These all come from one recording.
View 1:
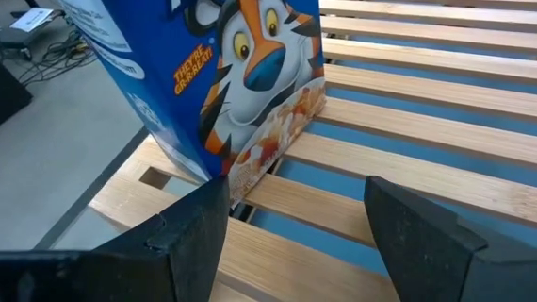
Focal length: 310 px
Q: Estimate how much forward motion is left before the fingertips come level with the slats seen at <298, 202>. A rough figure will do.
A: 10 mm
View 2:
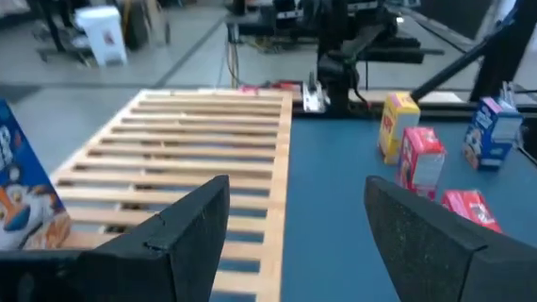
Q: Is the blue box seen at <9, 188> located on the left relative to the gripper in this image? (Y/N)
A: Y
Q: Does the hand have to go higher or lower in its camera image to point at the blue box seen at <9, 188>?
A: down
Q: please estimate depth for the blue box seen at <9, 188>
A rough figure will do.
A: 202 mm
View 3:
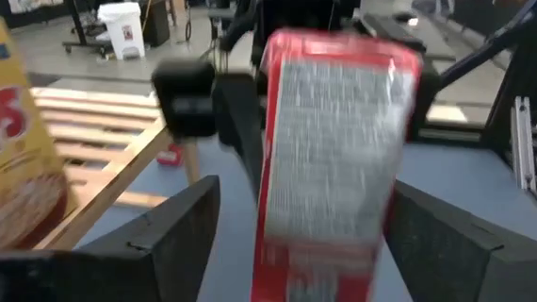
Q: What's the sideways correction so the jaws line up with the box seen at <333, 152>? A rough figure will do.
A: 8 mm right
